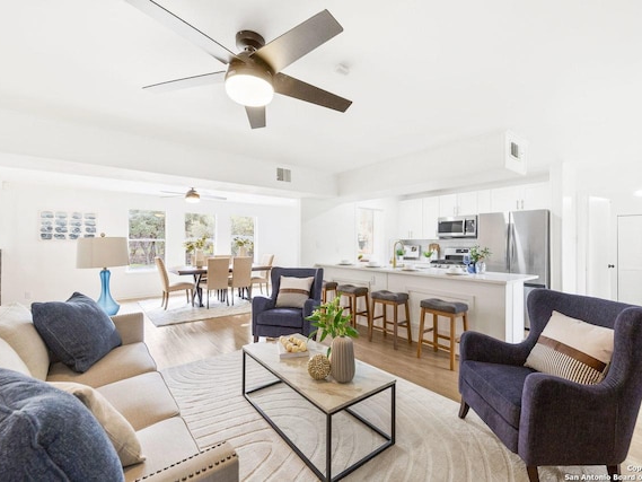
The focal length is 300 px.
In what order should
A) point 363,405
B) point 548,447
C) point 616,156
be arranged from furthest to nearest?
point 616,156 → point 363,405 → point 548,447

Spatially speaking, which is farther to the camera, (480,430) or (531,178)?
(531,178)

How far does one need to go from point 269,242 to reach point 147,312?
3.72 m

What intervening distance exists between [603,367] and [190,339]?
400 centimetres

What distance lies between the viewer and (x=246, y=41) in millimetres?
1761

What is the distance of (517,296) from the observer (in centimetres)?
327

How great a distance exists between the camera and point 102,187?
6200 mm

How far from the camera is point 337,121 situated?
300 cm

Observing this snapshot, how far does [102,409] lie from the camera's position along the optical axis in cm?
106

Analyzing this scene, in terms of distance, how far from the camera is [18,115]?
282 centimetres

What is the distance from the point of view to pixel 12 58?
2010mm

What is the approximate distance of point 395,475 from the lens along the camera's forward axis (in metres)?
1.64

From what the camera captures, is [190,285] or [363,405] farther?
[190,285]

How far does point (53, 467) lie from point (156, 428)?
2.71 ft

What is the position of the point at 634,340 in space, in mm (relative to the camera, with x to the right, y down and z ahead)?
(1491, 471, 1420)

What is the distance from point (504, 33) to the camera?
5.58 feet

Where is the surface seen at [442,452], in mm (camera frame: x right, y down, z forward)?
(730, 1261, 1808)

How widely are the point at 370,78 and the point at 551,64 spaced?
1175mm

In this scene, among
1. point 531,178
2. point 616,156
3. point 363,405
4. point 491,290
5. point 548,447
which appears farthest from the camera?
point 531,178

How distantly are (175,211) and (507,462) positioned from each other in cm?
728

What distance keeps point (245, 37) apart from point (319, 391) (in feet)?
6.76

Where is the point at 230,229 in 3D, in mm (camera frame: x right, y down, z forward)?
(-2322, -292, 7906)

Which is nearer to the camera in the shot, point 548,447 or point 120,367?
point 548,447
